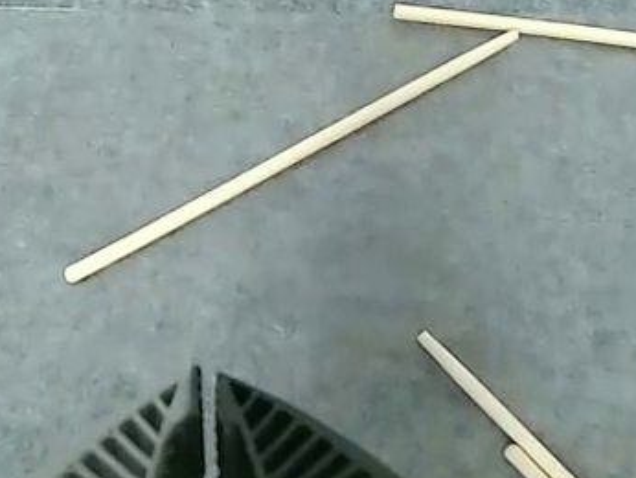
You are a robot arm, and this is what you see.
camera range to the point at (x=434, y=50): 33.0 centimeters
the point at (x=467, y=193) depth: 31.2 centimeters
range to the point at (x=631, y=136): 32.8 centimeters
viewer distance to the point at (x=72, y=175): 29.5 centimeters
lens-to-point at (x=366, y=234) distance: 30.2 centimeters
sensor-to-point at (x=530, y=453) distance: 28.3 centimeters
the point at (x=136, y=50) range from camera: 31.4 centimeters
